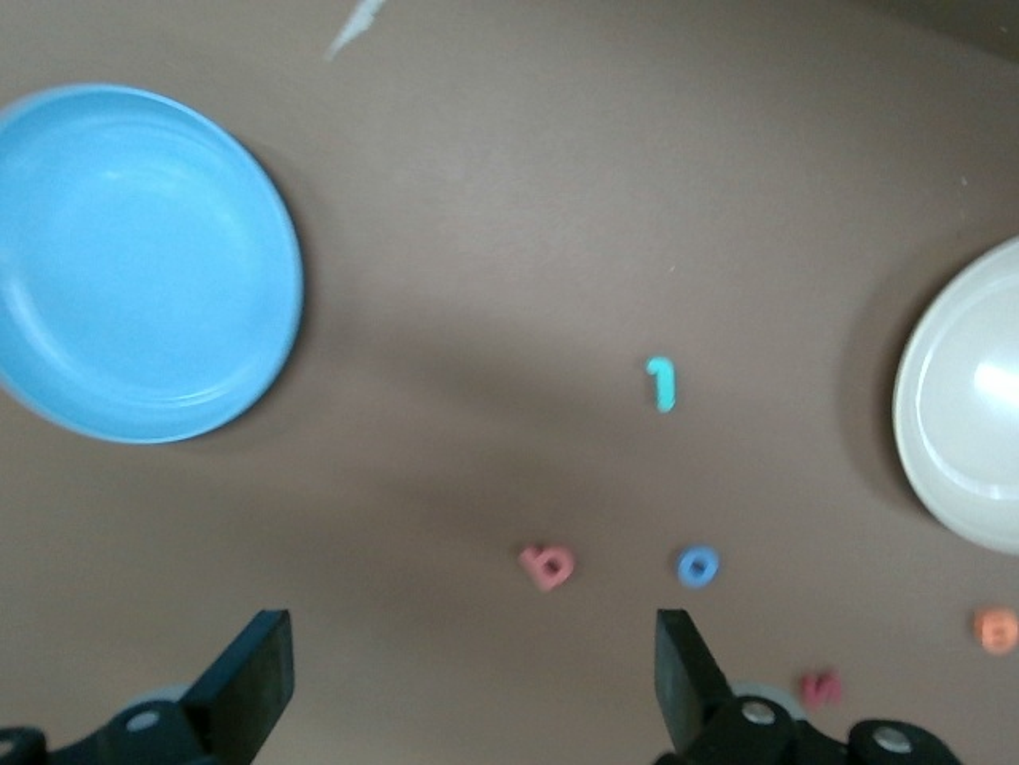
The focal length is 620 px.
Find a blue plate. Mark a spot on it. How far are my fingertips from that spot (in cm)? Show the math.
Where the fingertips would meet: at (475, 623), depth: about 16.4 cm
Blue plate: at (144, 263), depth: about 36.5 cm
Forward = object depth - fingertip depth = 36.5 - 16.4 = 20.1 cm
Right of the fingertips: about -21.1 cm
Down from the fingertips: about -13.7 cm
Straight-line distance = sqrt(forward^2 + right^2 + down^2) = sqrt(20.1^2 + (-21.1)^2 + (-13.7)^2) = 32.2 cm
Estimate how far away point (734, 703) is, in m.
0.109
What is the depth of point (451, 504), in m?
0.400
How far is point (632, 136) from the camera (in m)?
0.359
